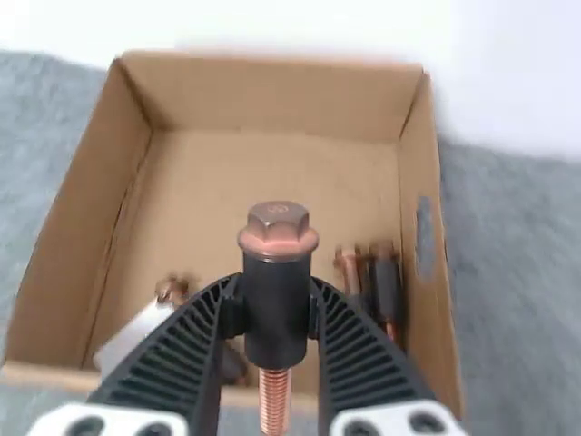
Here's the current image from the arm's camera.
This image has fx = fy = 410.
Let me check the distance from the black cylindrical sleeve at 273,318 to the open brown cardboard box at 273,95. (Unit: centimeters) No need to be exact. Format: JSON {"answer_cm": 20}
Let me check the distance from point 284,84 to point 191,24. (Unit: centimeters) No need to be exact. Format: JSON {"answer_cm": 9}
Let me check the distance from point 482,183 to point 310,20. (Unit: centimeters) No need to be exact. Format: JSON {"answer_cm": 17}
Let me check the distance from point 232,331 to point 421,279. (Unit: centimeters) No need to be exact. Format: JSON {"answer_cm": 14}
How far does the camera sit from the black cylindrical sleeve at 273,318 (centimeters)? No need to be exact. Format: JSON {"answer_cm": 11}
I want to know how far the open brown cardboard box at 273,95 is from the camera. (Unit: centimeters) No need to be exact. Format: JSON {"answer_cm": 28}
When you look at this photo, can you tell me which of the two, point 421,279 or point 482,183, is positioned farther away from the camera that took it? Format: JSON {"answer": "point 482,183"}
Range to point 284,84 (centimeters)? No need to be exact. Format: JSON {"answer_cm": 27}
